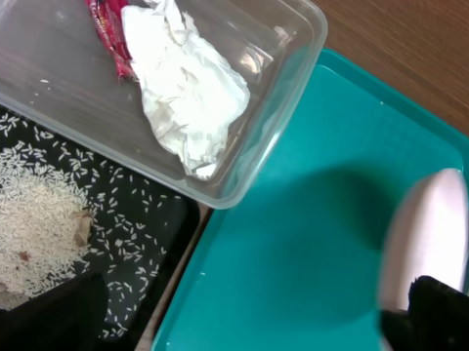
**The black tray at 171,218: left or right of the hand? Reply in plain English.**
To reach the black tray at 171,218, the hand has to go left.

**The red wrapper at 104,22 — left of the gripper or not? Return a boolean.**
true

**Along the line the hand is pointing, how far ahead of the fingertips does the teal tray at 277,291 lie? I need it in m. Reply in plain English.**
The approach depth from the fingertips to the teal tray at 277,291 is about 0.20 m.

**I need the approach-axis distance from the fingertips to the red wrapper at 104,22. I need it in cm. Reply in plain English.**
Counting only the direction the gripper points, the red wrapper at 104,22 is ahead of the jaw tips by 23 cm.

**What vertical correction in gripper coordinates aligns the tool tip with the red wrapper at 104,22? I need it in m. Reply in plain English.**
The gripper's vertical error to the red wrapper at 104,22, expressed in its own frame, is 0.07 m up.

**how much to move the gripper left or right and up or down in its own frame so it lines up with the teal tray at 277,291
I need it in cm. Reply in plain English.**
To center the teal tray at 277,291 on the tool axis, the gripper moves 2 cm to the right and 21 cm down.

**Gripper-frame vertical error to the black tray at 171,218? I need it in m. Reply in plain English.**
In the end effector's frame, the vertical correction needed to align with the black tray at 171,218 is 0.12 m down.

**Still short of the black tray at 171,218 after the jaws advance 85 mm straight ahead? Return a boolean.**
true

